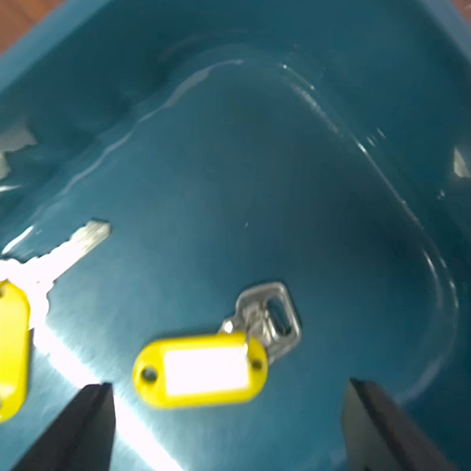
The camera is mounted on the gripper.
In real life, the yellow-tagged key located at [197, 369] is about 2.0 inches long.
